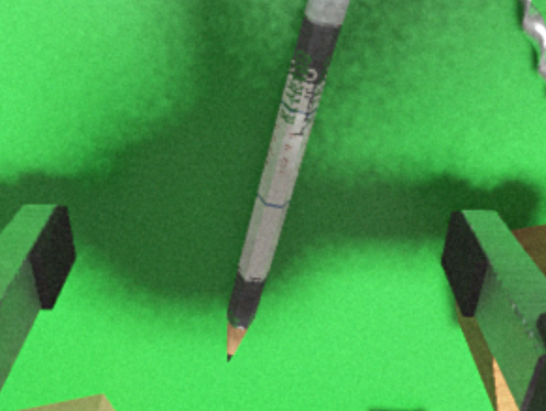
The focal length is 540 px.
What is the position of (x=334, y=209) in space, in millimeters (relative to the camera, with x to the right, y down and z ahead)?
(16, 0, 141)

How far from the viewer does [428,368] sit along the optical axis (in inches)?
7.02

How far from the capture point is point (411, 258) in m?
0.151

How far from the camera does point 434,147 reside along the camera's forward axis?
130mm

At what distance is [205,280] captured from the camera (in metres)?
0.155

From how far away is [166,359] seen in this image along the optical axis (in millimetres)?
175

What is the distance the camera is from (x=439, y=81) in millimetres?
119

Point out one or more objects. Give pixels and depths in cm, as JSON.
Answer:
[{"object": "pencil", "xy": [289, 139], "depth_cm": 11.9}]

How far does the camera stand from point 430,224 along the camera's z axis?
0.144m

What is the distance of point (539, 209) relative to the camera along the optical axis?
0.141 meters
